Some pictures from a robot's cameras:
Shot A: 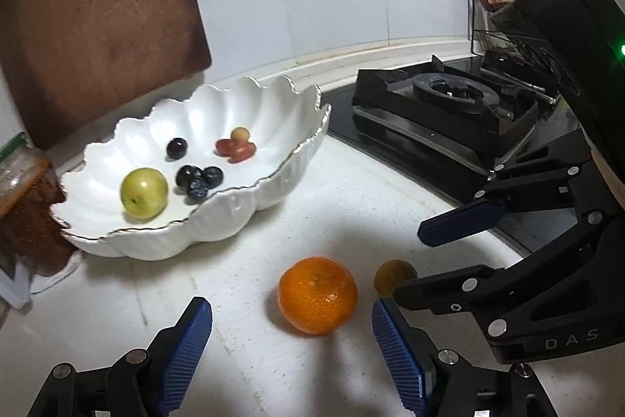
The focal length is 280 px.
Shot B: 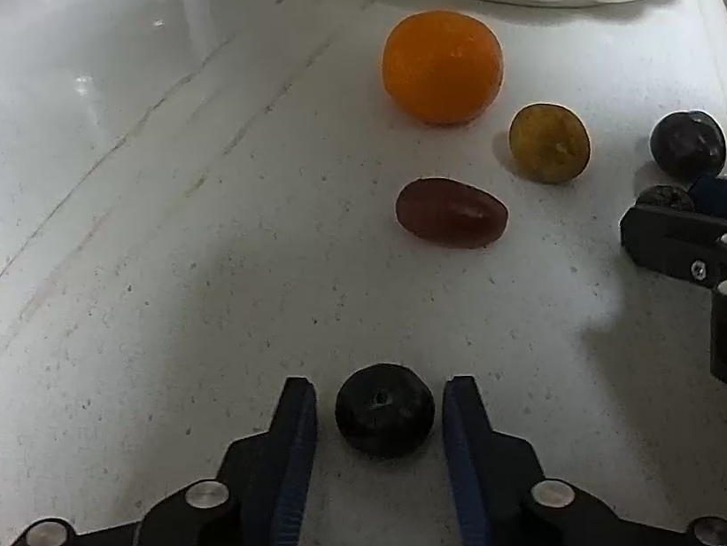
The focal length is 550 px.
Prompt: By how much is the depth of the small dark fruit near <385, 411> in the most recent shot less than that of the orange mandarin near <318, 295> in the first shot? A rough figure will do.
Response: 26 mm

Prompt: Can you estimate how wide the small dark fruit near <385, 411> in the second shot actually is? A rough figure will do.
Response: 22 mm

